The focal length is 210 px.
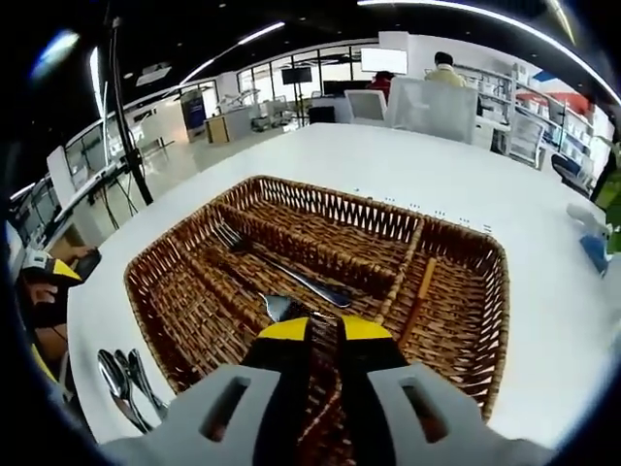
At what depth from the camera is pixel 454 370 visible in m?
0.107

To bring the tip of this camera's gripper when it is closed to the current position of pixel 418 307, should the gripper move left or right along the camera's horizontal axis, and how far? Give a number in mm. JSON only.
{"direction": "right", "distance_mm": 75}

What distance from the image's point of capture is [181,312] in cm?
16.9

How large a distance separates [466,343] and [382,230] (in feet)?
0.504

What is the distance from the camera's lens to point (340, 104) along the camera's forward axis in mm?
3378

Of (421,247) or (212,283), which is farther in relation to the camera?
(421,247)

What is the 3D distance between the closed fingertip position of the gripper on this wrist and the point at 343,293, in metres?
0.054

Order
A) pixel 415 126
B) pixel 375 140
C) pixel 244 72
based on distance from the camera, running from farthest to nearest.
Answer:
pixel 244 72
pixel 415 126
pixel 375 140

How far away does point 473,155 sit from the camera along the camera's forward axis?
1.651ft

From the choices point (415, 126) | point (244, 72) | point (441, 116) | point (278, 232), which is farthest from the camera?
point (244, 72)

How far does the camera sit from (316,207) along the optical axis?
27.2cm

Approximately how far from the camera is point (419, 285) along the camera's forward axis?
0.175 meters

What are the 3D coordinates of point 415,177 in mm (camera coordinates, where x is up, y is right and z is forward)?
(100, 193, 379)

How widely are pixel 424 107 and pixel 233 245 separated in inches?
36.86

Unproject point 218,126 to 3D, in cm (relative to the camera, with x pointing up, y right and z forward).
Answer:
(225.5, -231.2, 384.0)

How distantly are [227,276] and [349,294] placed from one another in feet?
0.443

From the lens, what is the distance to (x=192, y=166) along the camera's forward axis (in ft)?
10.414

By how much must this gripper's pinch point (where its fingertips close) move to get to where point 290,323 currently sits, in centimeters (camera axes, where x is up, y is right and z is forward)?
(0.7, -2.6, -3.4)

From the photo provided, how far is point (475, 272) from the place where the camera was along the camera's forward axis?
0.577ft

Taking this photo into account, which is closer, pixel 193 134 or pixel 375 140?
pixel 375 140

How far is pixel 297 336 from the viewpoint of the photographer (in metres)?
0.081

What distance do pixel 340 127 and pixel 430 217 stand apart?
73.5cm

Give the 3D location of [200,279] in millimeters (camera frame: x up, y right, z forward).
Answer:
(-62, -142, 206)

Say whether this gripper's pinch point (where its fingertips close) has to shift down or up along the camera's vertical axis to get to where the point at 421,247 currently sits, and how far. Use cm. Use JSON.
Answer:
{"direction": "up", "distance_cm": 3.3}

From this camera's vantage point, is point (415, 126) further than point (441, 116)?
Yes

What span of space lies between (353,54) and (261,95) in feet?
8.936

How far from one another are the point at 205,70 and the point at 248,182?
20.893 feet
